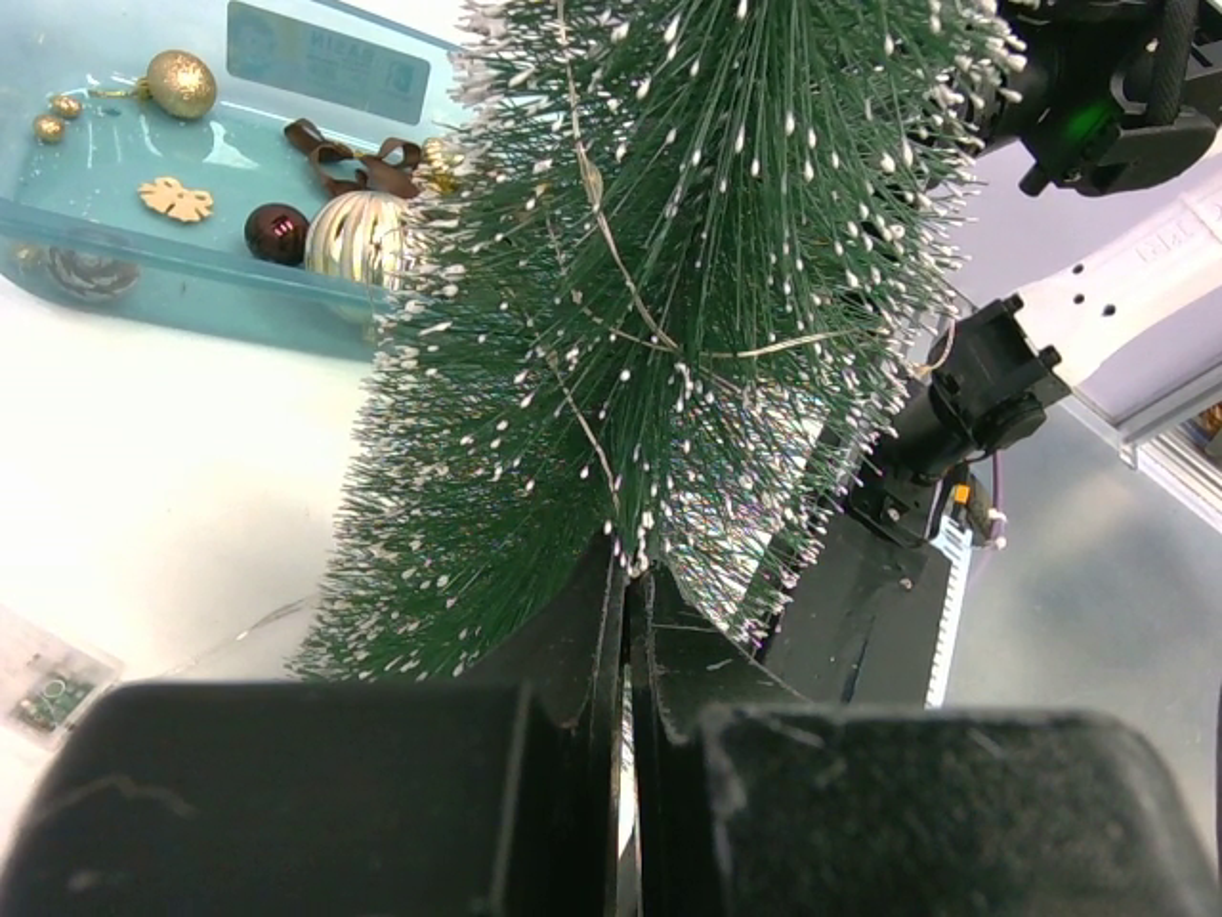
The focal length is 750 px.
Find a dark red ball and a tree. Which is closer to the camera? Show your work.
Dark red ball: at (277, 228), depth ≈ 42.4 cm
Tree: at (684, 258), depth ≈ 12.8 cm
Compare the depths: 12.8 < 42.4
Answer: tree
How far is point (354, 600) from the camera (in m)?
0.189
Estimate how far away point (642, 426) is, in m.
0.139
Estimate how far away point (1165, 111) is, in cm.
27.5
